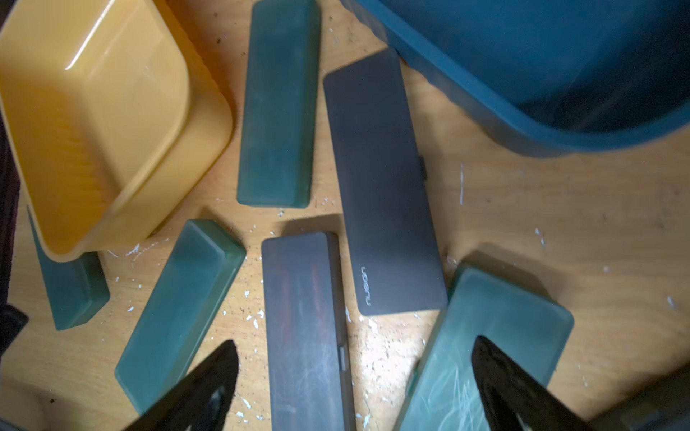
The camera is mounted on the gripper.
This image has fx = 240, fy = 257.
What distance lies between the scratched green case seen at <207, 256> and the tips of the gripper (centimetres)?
Approx. 21.1 centimeters
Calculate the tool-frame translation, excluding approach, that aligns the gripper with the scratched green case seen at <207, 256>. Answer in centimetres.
Left 15.0 centimeters, then down 5.7 centimeters
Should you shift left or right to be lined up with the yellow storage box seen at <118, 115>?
Left
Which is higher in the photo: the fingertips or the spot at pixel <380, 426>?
The fingertips
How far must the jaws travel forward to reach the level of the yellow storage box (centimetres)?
Approx. 29.1 centimeters
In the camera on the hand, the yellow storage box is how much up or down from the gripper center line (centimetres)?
Up 5.2 centimeters
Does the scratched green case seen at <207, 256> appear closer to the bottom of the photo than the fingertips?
No
